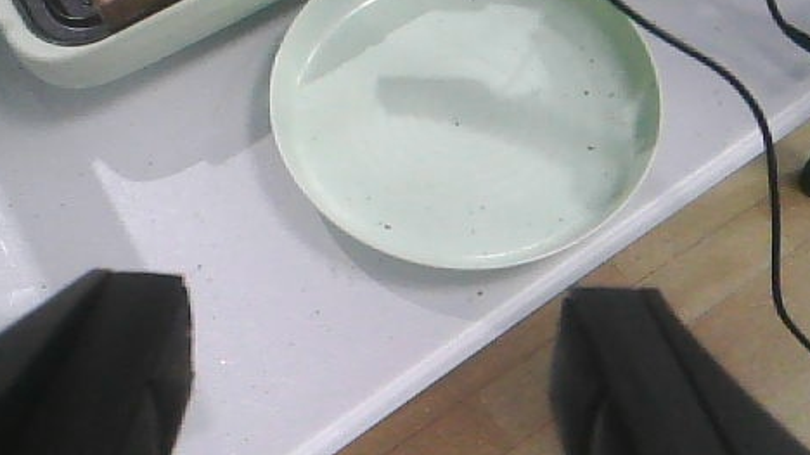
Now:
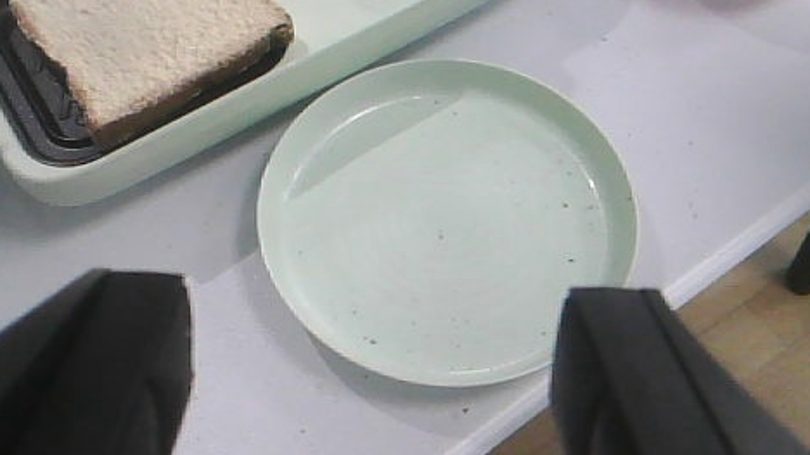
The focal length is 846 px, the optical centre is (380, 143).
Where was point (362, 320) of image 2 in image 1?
[377, 206]
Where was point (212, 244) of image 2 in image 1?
[223, 129]
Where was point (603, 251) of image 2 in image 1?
[624, 140]
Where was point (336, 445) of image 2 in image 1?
[350, 326]
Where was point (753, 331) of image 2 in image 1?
[762, 232]
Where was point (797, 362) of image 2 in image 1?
[803, 262]
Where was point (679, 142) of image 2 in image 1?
[706, 29]
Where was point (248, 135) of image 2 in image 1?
[262, 16]
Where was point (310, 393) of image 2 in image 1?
[324, 276]
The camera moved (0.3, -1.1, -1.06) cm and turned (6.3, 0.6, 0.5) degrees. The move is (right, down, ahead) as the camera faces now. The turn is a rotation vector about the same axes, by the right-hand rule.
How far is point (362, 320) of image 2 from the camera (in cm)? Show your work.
In image 1: (377, 206)
Lens distortion: small
With the camera's turn undone = (377, 206) rotated by (-6.3, -0.6, -0.5) degrees = (369, 301)
Parallax in y = 301 - 320 = -19 px
Pixels from centre = 301 - 143 = 158 px
Depth = (focal length · move down - pixels from centre · move ahead) / parallax = (846 · (-1.1) - 158 · (-1.06)) / (-19) = (-930.6 - (-167.48)) / (-19) = -763.12 / (-19) = 40.2 cm
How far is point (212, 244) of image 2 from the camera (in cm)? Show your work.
In image 1: (223, 129)
Lens distortion: small
With the camera's turn undone = (223, 129) rotated by (-6.3, -0.6, -0.5) degrees = (213, 224)
Parallax in y = 224 - 244 = -20 px
Pixels from centre = 224 - 143 = 81 px
Depth = (focal length · move down - pixels from centre · move ahead) / parallax = (846 · (-1.1) - 81 · (-1.06)) / (-20) = (-930.6 - (-85.86)) / (-20) = -844.74 / (-20) = 42.2 cm
